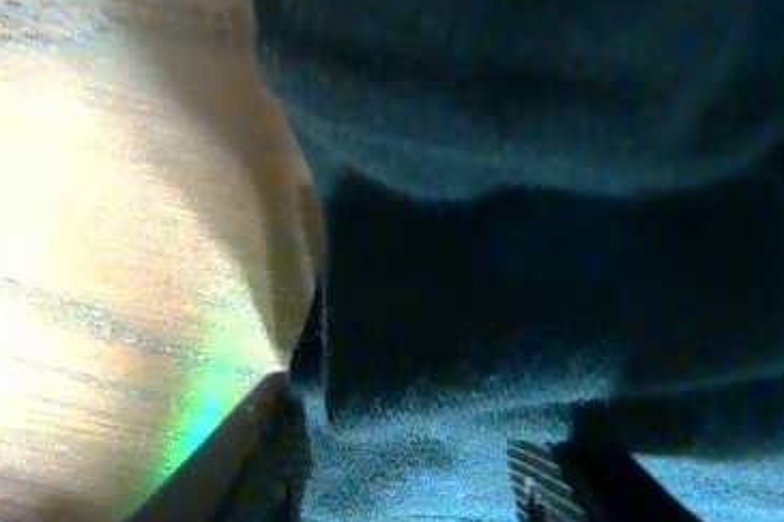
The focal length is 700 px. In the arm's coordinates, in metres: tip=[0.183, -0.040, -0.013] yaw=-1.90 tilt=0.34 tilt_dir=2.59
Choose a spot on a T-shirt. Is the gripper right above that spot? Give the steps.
T-shirt: pixel (673, 9)
Going straight down, the gripper lands at: (402, 406)
Gap right in the picture ≈ 0.018 m
Gap up in the picture ≈ 0.064 m
Picture right, in the arm's axes = (cos(yaw), sin(yaw)) = (cos(-1.90), sin(-1.90)) = (-0.323, -0.946)
Picture up, in the arm's axes = (-sin(yaw), cos(yaw)) = (0.946, -0.323)
Move = gap right × picture right + gap up × picture up = 0.018 × (-0.323, -0.946) + 0.064 × (0.946, -0.323) = (0.055, -0.038) m
Goal = tip + move = (0.183, -0.040) + (0.055, -0.038) = (0.238, -0.078) m
Distance to move = √(0.055² + (-0.038)²) = 0.067 m
Lined up (within 0.02 m)? 0.067 ≥ 0.02, so no
